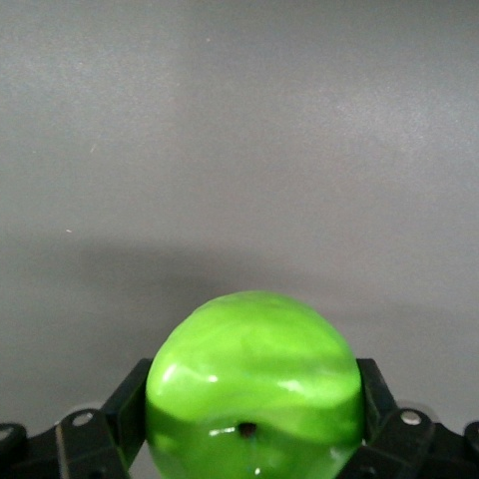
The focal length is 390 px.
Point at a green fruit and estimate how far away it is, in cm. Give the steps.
Pixel: (253, 386)
Endpoints: (147, 385), (360, 385)
Size in pixels = 360 - 147 = 213 px
Actual size ≈ 7.2 cm
Depth = focal length × actual size / size in pixels = 390 × 7.2 / 213 = 13.2 cm
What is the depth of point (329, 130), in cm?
27.8
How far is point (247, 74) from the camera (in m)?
0.273
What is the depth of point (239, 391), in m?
0.121
